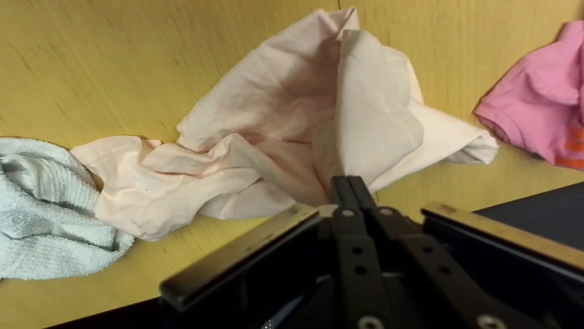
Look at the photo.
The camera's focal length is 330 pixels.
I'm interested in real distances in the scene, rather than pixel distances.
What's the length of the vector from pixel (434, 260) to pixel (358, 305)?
0.032 m.
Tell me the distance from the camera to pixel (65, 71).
0.316 m.
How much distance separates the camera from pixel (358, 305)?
0.074 m.
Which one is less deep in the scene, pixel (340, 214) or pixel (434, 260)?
Pixel (434, 260).
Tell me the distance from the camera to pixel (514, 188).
0.457 m.
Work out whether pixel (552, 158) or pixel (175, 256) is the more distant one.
Pixel (175, 256).
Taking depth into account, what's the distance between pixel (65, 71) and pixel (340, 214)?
0.317 m.
